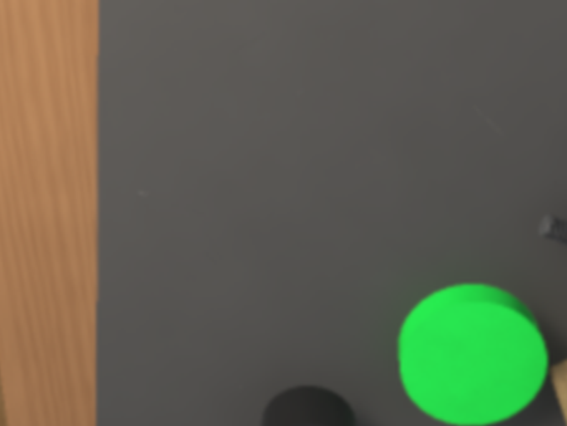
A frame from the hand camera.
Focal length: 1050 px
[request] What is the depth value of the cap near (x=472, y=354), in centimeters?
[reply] Depth: 37.4cm.
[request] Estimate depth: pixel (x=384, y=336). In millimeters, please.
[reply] About 387mm from the camera.
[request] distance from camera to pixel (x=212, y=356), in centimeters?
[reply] Pixel (x=212, y=356) sits about 39.4cm away.
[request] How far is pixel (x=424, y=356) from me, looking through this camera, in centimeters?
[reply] Its depth is about 37.5cm.
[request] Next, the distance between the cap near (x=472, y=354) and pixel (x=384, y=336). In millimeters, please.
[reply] Close to 33mm.
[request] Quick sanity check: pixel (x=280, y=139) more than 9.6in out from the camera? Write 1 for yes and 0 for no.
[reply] 1
